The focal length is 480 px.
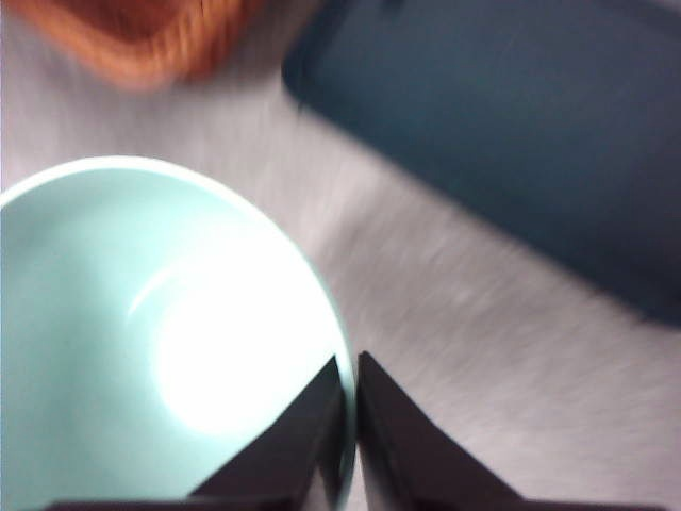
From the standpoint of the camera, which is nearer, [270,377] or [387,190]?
[270,377]

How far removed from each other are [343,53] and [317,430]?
254mm

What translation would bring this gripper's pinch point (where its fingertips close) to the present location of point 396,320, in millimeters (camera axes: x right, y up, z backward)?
(24, -6, -133)

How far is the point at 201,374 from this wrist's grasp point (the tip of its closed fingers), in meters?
0.066

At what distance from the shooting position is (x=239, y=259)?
0.155 metres

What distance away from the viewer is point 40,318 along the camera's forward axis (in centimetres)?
14.6

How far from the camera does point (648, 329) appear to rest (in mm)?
235

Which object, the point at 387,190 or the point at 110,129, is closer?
the point at 387,190

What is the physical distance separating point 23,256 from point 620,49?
0.953ft

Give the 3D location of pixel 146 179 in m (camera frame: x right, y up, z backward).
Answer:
(-0.051, 0.019, -0.120)

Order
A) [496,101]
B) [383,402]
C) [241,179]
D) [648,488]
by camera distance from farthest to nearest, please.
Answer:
1. [241,179]
2. [496,101]
3. [648,488]
4. [383,402]

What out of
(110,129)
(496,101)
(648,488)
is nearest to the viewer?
(648,488)

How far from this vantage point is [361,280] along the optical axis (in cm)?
26.4

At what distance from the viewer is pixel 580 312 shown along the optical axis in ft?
0.793

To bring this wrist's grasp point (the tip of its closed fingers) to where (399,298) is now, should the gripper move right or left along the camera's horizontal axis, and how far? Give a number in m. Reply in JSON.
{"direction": "right", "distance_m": 0.026}

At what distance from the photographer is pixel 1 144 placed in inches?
12.69

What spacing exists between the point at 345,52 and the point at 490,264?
0.498 ft

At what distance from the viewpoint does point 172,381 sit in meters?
0.165

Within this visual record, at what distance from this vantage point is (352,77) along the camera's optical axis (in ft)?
0.934

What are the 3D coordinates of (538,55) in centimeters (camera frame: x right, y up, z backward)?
(10.5, 11.0, -26.7)

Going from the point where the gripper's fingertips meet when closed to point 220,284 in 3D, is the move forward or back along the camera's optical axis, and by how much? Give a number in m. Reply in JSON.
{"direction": "forward", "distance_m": 0.037}

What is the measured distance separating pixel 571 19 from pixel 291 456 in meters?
0.284

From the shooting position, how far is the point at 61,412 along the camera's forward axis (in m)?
0.150

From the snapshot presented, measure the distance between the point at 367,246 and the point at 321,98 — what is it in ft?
0.308

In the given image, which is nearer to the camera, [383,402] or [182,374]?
[383,402]

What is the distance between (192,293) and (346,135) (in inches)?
6.01

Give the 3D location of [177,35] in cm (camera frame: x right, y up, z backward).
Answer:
(-8.6, 11.0, -24.2)
